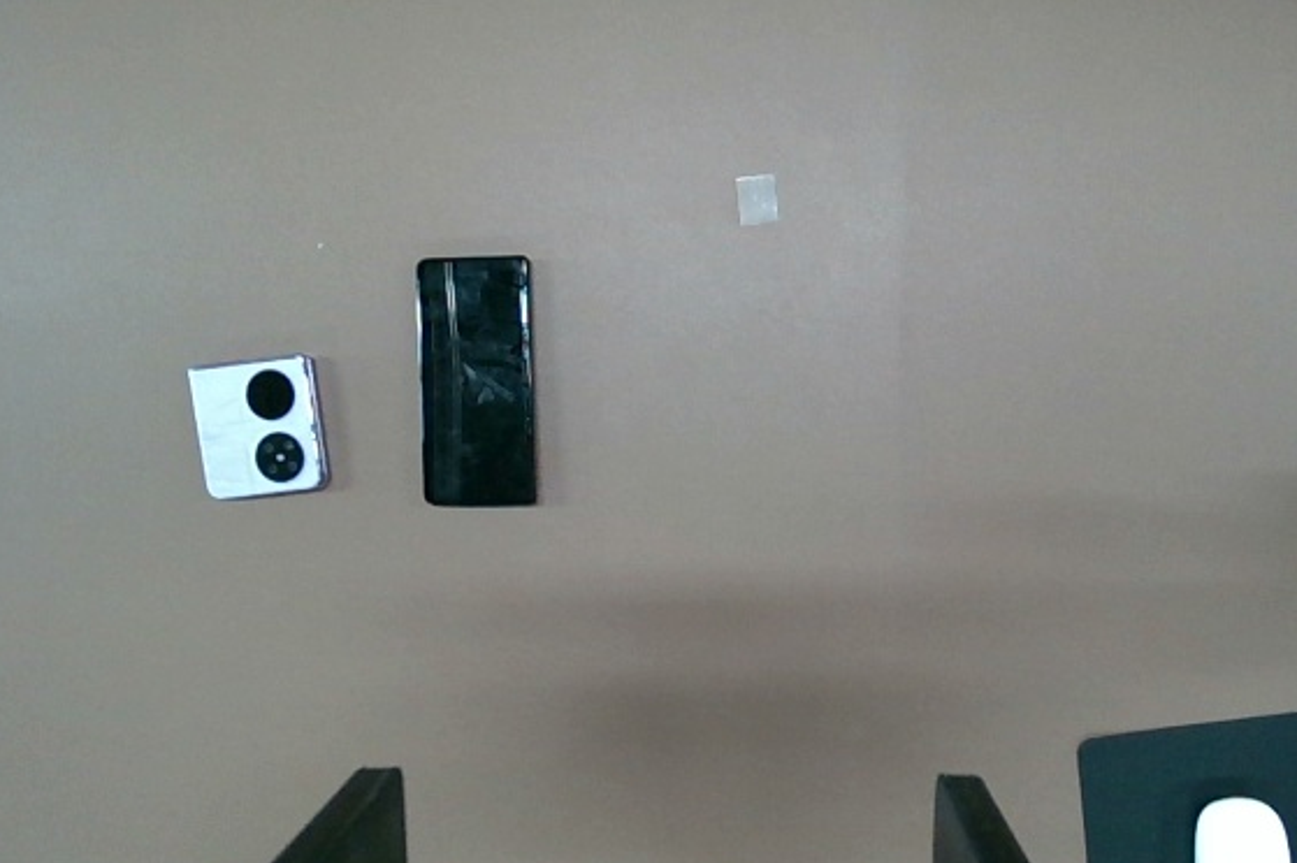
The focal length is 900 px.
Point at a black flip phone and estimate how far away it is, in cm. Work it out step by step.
Pixel: (472, 298)
Endpoints: (473, 257), (481, 505)
Apparent size = sqrt((481 - 473)^2 + (505 - 257)^2) = 248 px
True size: about 15.7 cm
Distance = focal length * true size / apparent size = 900 * 15.7 / 248 = 57.0 cm
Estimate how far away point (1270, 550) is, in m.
0.575
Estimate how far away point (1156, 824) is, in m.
0.591
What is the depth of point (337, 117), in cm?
56.3
